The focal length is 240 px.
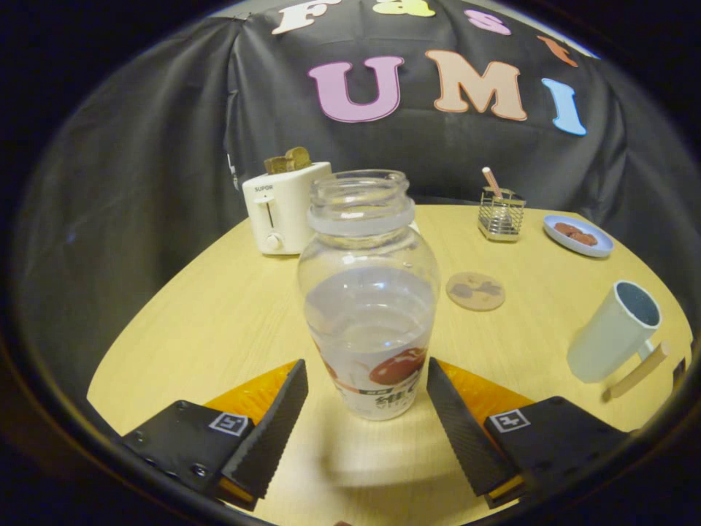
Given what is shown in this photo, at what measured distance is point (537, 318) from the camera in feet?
0.717

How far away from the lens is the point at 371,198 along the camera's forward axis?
84 mm

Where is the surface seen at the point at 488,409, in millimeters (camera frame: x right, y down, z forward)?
(58, 74, 72)

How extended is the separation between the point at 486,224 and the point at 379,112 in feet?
1.655

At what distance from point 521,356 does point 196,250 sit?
2.735ft

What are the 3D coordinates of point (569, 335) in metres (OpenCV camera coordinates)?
(0.256, 0.097, 0.179)

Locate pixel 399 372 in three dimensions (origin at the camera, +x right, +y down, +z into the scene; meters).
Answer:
(0.024, 0.064, 0.110)

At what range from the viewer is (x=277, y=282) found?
364 mm

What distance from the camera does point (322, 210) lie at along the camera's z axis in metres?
0.089

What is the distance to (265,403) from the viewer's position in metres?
0.090

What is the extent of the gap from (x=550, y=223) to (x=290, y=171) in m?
0.599

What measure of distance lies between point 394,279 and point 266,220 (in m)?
0.334

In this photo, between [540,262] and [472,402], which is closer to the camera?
[472,402]

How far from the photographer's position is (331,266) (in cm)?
9.4

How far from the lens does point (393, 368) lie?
0.349 ft

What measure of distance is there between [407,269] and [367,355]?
0.157ft

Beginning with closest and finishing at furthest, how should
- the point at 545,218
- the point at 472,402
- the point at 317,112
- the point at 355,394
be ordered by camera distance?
the point at 472,402, the point at 355,394, the point at 545,218, the point at 317,112

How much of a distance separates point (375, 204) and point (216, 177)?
0.787 metres

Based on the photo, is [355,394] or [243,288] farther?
[243,288]

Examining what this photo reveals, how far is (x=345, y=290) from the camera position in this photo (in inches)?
3.63

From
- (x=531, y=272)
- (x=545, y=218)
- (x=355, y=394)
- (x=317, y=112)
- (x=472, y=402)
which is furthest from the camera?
(x=317, y=112)

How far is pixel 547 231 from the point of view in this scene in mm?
387

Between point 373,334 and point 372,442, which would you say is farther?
point 372,442
